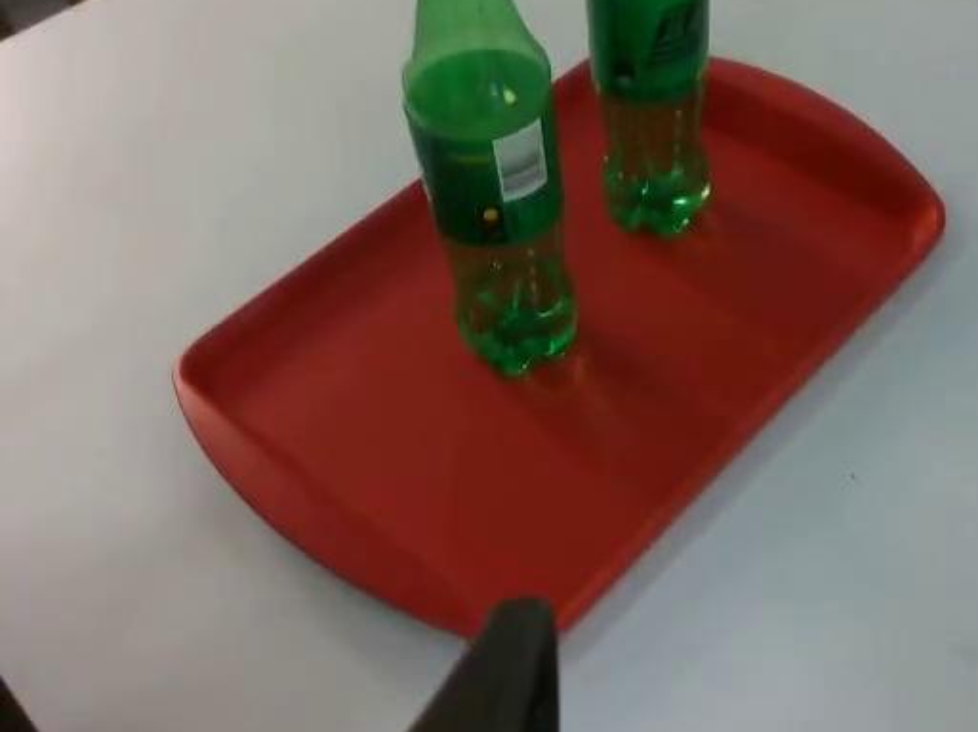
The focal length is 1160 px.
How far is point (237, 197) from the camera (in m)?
0.690
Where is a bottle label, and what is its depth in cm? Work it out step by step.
Position in the image: (492, 189)
Edges: (426, 183), (557, 169)
Span in pixels = sqrt((557 - 426)**2 + (183 - 169)**2) = 132 px
True span ~ 5.7 cm
Distance = focal length * true span / span in pixels = 1160 * 5.7 / 132 = 50.1 cm
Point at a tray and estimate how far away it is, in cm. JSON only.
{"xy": [454, 487], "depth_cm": 54.6}
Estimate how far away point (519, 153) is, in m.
0.482
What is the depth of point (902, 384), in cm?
57.1
